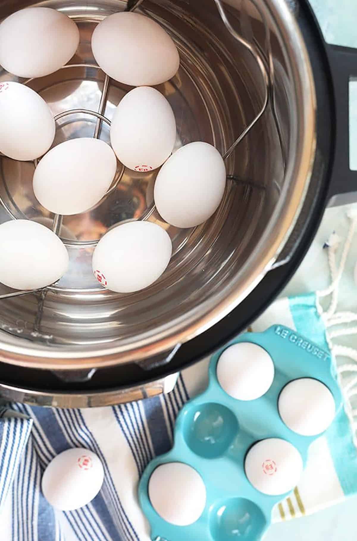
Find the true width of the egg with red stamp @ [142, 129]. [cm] Roughly 4.1 centimetres.
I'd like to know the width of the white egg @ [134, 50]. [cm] Roughly 4.5 centimetres.
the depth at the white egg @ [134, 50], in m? Roughly 0.553 metres.
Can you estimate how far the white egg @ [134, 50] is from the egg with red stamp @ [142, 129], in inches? Roughly 2.1 inches.
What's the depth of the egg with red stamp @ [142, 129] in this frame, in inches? Roughly 21.4 inches.
